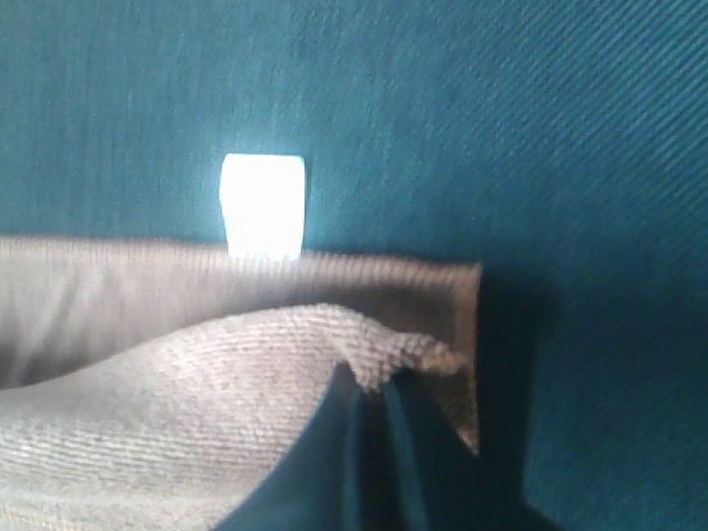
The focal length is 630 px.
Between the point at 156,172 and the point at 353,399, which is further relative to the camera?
the point at 156,172

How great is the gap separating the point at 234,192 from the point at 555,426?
100mm

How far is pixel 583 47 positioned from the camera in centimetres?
13.3

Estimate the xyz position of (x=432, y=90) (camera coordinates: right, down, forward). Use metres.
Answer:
(0.018, -0.041, 0.147)

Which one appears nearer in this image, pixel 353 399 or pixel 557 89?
pixel 353 399

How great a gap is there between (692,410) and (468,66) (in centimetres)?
8.7

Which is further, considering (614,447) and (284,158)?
(284,158)

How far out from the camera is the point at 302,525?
0.228 feet

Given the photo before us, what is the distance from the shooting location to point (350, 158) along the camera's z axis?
0.158 m

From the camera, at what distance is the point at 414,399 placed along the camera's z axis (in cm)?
10.0

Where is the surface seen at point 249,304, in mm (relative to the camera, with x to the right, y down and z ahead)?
(-28, 10, 170)

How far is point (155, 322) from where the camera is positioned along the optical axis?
7.16 inches

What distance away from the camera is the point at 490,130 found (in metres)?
0.143

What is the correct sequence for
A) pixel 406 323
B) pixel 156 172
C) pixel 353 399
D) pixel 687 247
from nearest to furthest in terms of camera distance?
pixel 353 399
pixel 687 247
pixel 406 323
pixel 156 172

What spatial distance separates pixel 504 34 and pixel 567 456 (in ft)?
0.309

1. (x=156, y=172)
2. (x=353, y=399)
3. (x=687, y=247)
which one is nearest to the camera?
(x=353, y=399)

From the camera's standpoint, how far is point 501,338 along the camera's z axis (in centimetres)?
14.6

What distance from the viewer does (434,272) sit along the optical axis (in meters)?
0.150

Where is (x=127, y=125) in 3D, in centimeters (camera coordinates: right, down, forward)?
(-6.6, -4.1, 18.7)

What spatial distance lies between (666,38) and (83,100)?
0.160m

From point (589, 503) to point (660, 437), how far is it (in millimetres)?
21

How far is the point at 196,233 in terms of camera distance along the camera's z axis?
18.0cm
